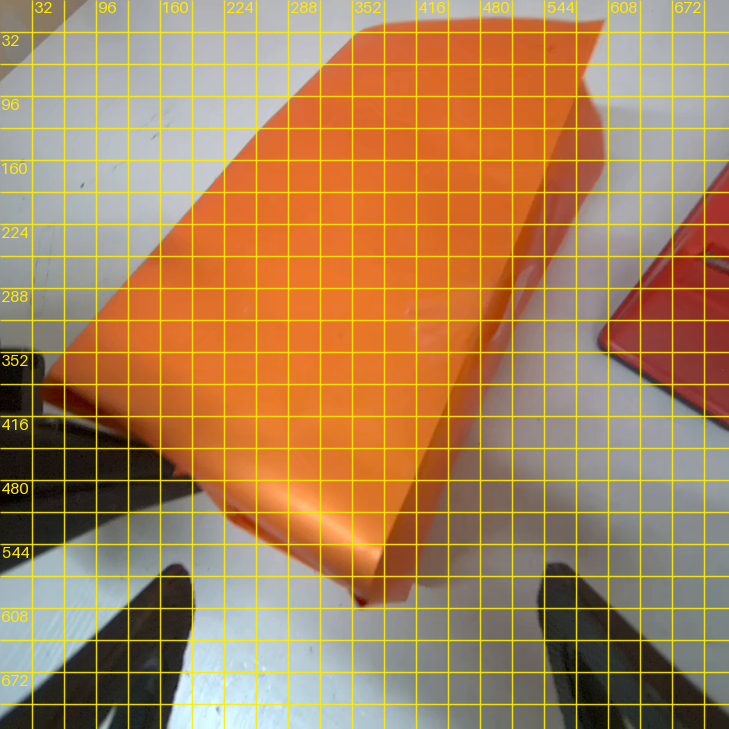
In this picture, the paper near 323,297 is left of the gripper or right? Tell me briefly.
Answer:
Left, no doubt.
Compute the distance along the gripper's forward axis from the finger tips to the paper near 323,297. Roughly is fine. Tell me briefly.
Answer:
The paper near 323,297: 7 centimeters.
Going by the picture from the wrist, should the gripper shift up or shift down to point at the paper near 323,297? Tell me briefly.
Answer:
The gripper should go up.
